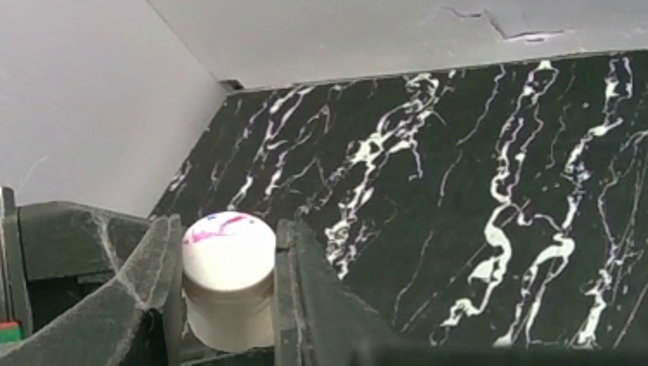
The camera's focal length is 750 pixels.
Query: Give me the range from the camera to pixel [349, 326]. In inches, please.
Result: 3.6 in
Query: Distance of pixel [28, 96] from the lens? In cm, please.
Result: 71.5 cm
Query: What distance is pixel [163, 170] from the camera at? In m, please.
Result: 0.810 m
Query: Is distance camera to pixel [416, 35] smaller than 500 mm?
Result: no
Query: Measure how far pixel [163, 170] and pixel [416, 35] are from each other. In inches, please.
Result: 12.2 in
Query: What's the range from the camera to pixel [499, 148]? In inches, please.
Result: 22.3 in
